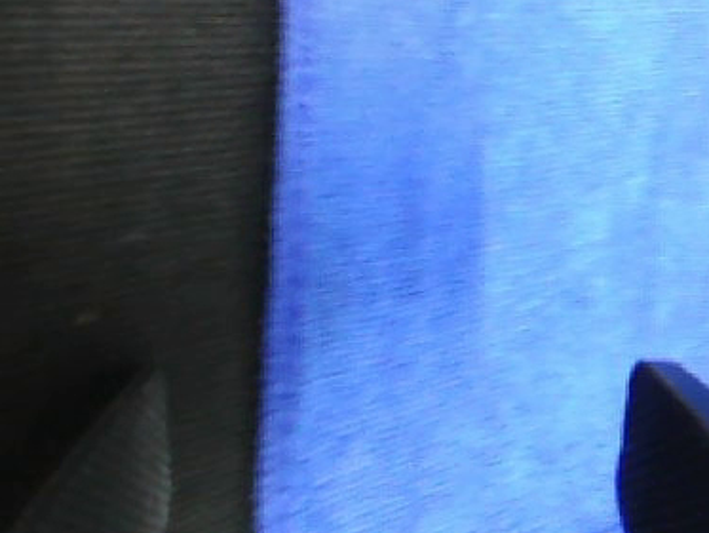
**Question:** depth from camera for the spot at pixel (548, 318)
No need to be exact. Say it as you would aloud.
**Answer:** seventeen centimetres

**Question:** depth from camera for the spot at pixel (57, 349)
No need to be exact. Say it as you would aloud.
**Answer:** twelve centimetres

**Question:** depth from camera for the spot at pixel (493, 139)
No need to be exact. Say it as you would aloud.
**Answer:** fifteen centimetres

**Question:** depth from camera for the spot at pixel (33, 86)
No need to be exact. Say it as you would aloud.
**Answer:** eleven centimetres

**Question:** depth from camera for the spot at pixel (179, 217)
No need to be exact. Say it as you would aloud.
**Answer:** twelve centimetres

**Question:** depth from camera for the spot at pixel (299, 421)
No need to be exact. Say it as you would aloud.
**Answer:** fourteen centimetres

